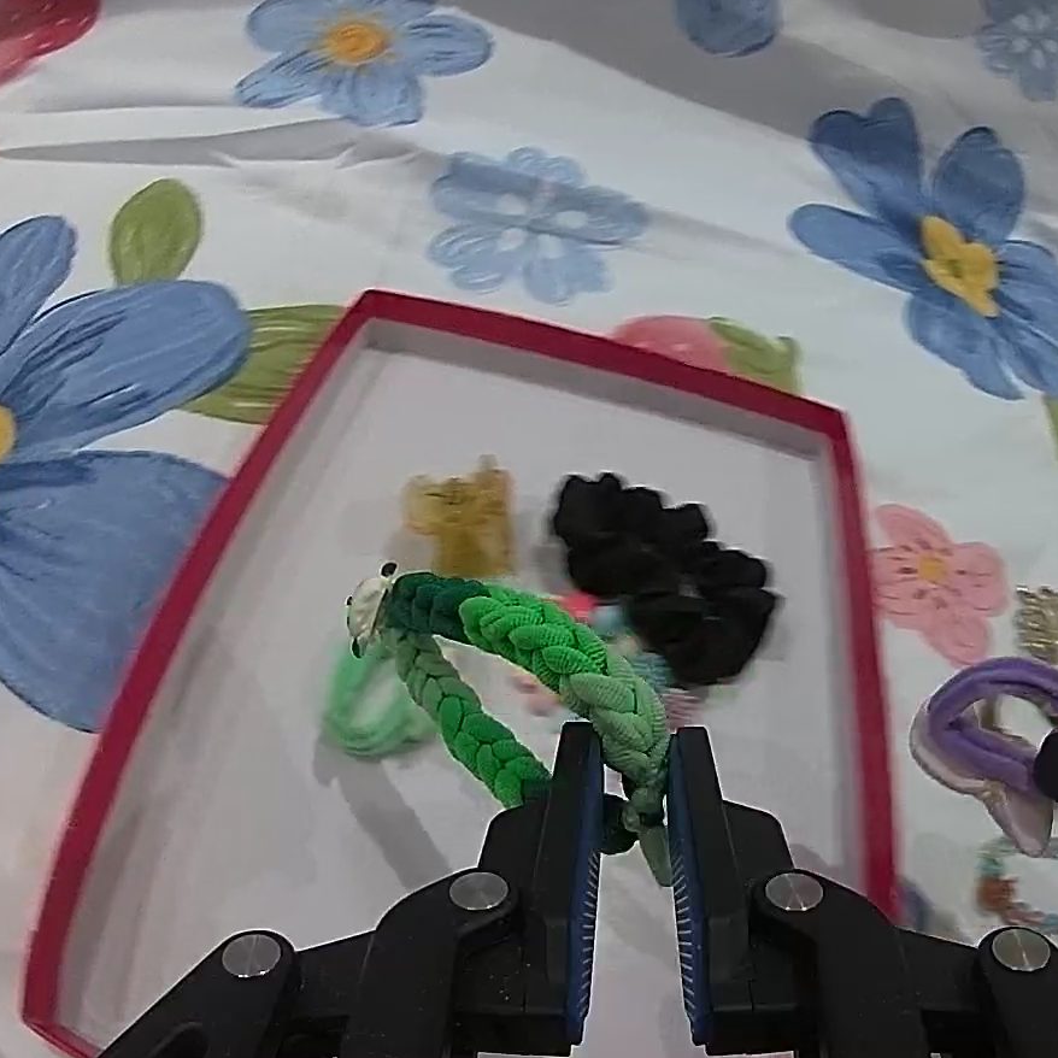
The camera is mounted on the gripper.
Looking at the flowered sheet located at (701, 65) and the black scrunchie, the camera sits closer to the black scrunchie.
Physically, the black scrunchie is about 85 mm in length.
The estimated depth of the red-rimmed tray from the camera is 170 mm.
